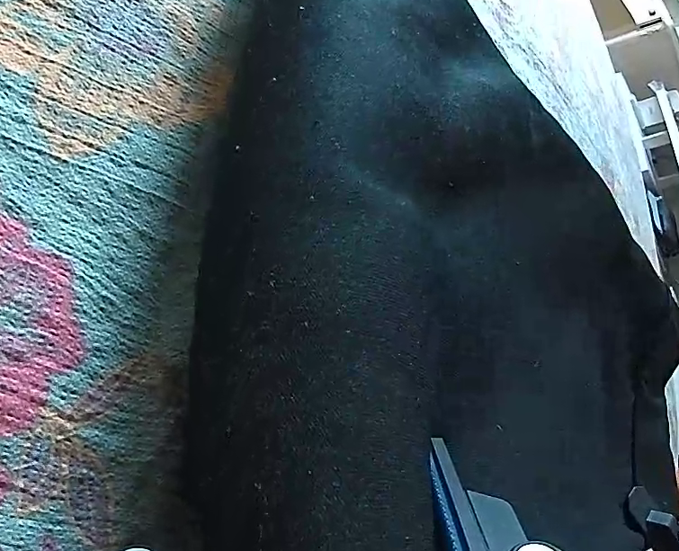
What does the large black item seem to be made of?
Soft fabric
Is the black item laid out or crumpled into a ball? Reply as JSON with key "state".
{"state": "laid out"}
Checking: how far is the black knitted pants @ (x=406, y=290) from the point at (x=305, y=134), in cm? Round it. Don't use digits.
four centimetres
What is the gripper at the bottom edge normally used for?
It is used for grasping and holding objects.
